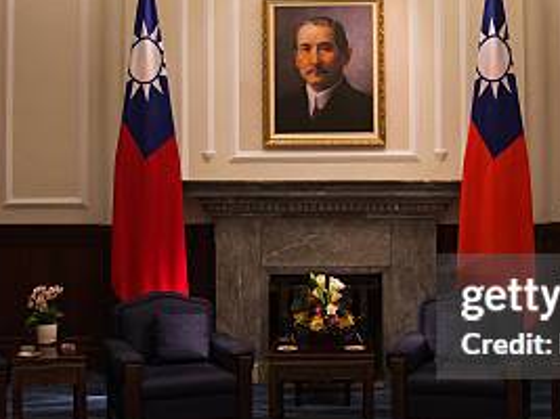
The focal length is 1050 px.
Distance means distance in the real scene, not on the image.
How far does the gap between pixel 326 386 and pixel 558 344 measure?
5.63ft

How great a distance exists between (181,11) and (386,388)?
3371mm

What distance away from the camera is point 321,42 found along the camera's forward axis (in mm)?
8289

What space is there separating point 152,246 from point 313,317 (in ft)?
5.50

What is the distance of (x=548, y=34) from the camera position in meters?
8.34

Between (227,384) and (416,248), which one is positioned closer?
(227,384)

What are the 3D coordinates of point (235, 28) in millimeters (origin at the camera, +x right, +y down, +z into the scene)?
(-351, -1451, 8335)

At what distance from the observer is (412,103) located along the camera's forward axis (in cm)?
823

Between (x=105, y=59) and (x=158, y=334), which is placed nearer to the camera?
(x=158, y=334)

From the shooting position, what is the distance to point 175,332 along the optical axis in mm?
6588

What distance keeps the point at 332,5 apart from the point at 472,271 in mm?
2493

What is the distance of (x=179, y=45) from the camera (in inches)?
328

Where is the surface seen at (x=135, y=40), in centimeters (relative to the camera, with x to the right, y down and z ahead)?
(-108, -126, 781)

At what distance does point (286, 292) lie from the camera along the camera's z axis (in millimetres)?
8383

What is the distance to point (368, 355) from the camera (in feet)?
20.2

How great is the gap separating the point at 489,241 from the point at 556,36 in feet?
7.17

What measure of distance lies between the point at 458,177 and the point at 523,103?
2.58 ft

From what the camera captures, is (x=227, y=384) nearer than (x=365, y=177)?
Yes

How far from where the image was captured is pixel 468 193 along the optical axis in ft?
23.7

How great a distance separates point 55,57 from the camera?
854 centimetres

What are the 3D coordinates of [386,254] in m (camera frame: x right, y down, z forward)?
(0.84, 0.35, 8.20)
